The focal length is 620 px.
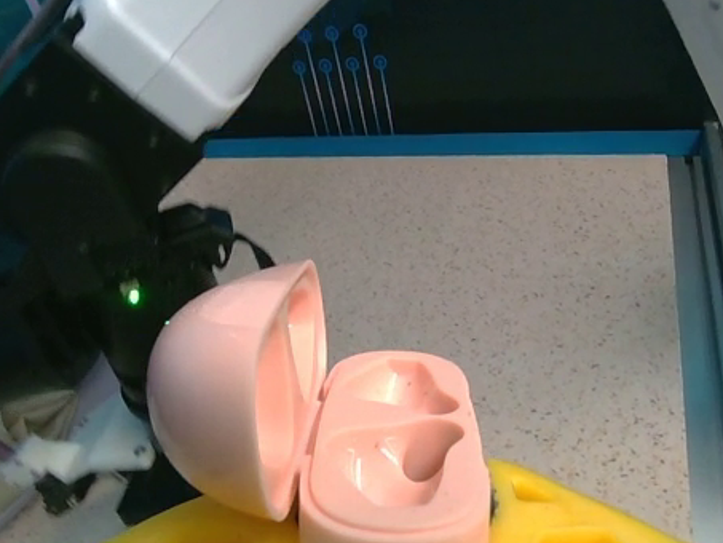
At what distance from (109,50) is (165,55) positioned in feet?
0.053

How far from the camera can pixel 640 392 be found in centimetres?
41.8

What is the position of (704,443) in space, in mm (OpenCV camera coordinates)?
(219, 109, 385)

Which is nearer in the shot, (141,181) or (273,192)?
(141,181)

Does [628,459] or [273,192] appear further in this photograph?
[273,192]

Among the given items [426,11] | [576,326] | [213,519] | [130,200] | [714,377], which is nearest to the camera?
[213,519]

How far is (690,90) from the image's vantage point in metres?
0.653

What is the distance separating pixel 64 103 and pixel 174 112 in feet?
0.107

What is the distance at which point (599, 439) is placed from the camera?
1.301 ft

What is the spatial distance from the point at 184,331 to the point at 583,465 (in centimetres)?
37.5

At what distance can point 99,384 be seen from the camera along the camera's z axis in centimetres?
53.2

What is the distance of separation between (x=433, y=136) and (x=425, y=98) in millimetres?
48

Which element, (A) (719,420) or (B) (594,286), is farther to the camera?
(B) (594,286)

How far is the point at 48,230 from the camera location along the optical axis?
202 millimetres

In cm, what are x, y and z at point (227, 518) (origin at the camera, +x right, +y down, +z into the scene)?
(-1.5, 2.8, 7.0)

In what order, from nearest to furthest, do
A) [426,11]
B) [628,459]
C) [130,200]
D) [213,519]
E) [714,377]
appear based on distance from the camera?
[213,519]
[130,200]
[628,459]
[714,377]
[426,11]

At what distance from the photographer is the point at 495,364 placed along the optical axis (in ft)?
1.522

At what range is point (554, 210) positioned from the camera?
0.599 m

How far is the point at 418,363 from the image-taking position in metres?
0.096

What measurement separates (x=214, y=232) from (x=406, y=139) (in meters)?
0.565

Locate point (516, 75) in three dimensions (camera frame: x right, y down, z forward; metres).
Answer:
(0.179, -0.225, 0.708)

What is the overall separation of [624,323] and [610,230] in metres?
0.120

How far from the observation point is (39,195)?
196 millimetres
